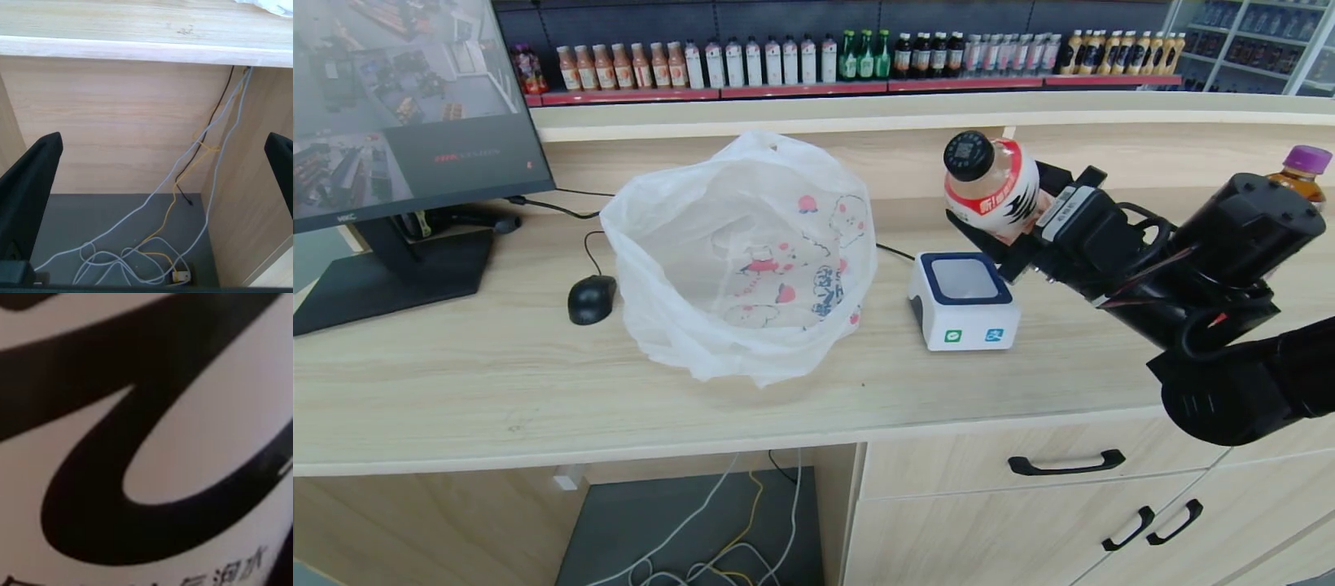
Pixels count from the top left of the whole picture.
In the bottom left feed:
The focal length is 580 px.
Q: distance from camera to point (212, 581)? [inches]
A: 3.1 in
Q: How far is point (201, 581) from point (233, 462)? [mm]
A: 19 mm
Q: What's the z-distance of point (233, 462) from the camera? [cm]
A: 6.5 cm
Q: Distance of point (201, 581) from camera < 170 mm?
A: Yep
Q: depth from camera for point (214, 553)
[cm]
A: 7.4 cm
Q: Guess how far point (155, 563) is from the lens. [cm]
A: 7.1 cm
